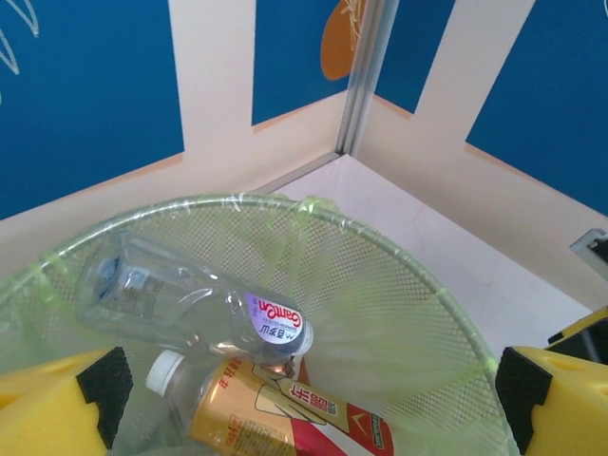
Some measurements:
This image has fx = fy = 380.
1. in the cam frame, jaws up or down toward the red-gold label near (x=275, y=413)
down
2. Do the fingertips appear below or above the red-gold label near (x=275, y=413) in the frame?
above
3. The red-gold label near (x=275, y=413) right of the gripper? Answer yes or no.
no
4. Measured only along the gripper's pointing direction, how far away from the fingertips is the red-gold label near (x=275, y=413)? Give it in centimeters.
10.3
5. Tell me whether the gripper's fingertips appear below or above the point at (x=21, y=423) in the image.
above
